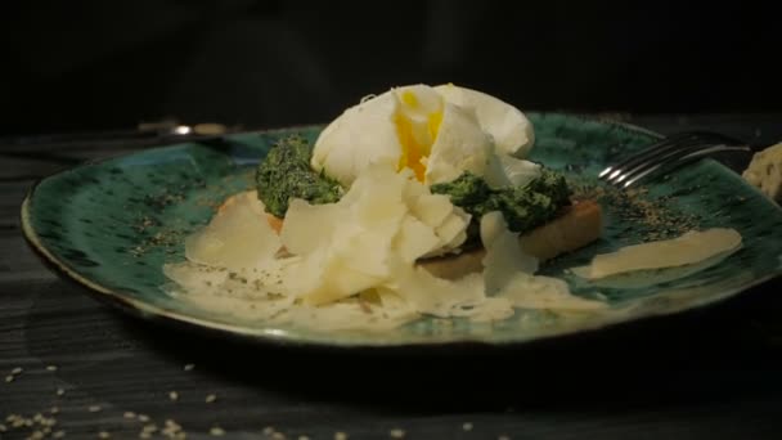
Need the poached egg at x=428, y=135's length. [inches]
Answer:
2.8 inches.
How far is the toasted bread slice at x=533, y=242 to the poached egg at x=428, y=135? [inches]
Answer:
1.9 inches.
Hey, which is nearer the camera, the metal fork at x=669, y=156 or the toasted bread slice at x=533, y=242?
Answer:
The toasted bread slice.
